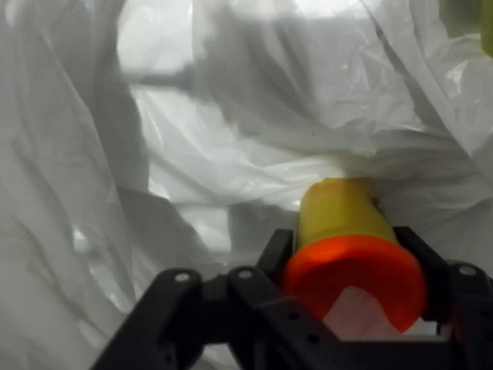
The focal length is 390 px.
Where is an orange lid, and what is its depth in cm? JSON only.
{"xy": [359, 261], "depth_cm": 12.7}
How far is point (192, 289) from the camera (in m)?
0.111
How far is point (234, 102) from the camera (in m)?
0.163
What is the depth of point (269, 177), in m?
0.180
